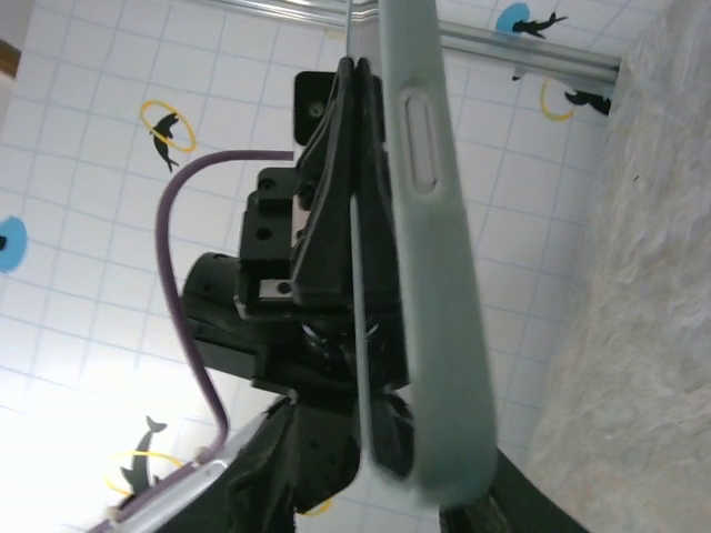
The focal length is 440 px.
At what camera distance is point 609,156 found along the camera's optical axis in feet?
1.905

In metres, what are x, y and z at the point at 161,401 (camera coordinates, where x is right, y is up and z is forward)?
(-0.321, -0.218, 0.700)

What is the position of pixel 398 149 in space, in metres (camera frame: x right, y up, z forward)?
(0.006, 0.018, 0.068)

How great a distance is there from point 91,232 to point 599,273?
2.501ft

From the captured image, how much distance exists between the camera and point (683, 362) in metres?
0.350

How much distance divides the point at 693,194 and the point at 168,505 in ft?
1.647

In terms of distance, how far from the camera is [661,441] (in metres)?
0.353

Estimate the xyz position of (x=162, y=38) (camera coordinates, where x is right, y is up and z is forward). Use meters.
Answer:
(-0.327, 0.380, 0.715)

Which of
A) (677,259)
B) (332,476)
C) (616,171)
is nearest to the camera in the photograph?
(332,476)

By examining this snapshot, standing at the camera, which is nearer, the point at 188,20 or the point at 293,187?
the point at 293,187

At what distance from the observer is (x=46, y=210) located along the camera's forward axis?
717 millimetres

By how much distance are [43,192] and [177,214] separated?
0.232 metres

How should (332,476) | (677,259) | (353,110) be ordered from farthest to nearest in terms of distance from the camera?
1. (677,259)
2. (332,476)
3. (353,110)

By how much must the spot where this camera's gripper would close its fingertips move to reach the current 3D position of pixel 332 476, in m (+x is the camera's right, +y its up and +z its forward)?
(-0.018, -0.087, 0.157)

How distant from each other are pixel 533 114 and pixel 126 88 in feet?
2.189

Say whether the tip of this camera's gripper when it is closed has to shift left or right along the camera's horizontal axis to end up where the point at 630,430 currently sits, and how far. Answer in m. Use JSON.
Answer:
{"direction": "right", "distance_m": 0.247}

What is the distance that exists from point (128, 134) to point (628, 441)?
2.629 ft

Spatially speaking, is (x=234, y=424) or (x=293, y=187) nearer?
(x=293, y=187)

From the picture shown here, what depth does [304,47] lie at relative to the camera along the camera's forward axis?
0.706m

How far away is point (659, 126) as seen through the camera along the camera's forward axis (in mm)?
473

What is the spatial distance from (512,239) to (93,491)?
2.584 ft

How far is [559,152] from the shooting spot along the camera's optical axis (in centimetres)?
68.1

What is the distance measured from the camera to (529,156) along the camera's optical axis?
0.683 meters

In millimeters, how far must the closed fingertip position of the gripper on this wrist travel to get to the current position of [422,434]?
42

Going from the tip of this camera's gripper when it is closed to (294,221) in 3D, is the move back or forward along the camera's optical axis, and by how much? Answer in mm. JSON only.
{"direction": "forward", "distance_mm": 86}

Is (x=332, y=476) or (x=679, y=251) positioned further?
(x=679, y=251)

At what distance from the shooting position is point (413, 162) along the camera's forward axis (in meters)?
0.067
